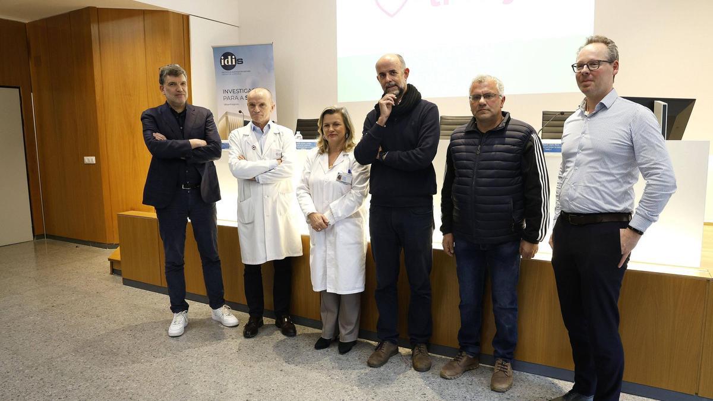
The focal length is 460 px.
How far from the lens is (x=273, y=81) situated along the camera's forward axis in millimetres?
6105

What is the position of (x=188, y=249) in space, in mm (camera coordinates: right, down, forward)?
(-1358, 399, 3719)

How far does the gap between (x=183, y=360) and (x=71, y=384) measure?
572 mm

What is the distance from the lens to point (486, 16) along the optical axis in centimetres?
500

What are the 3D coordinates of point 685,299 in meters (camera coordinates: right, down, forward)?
(1.55, 0.47, 2.16)

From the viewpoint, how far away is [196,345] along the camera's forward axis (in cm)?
296

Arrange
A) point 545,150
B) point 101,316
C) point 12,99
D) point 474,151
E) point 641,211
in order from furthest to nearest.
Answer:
1. point 12,99
2. point 101,316
3. point 545,150
4. point 474,151
5. point 641,211

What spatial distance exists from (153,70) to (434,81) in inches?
140

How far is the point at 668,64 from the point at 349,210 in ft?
12.6

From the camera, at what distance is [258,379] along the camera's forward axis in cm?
250

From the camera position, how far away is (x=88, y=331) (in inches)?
126

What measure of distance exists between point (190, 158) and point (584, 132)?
2.32m

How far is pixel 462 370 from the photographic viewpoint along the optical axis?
2.50 meters

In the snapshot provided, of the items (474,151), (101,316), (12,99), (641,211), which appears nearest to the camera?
(641,211)

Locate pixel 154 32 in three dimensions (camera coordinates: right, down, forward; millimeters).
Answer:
(-2566, -2125, 5828)

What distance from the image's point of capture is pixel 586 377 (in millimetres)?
2156

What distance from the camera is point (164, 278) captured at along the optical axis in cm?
393

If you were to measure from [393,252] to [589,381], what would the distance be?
1.12 metres

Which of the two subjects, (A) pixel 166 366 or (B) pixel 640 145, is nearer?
(B) pixel 640 145

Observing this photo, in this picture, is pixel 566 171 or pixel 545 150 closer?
pixel 566 171

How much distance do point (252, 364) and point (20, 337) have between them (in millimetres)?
1711

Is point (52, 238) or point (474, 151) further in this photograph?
point (52, 238)

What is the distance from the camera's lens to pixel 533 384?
2.41 m
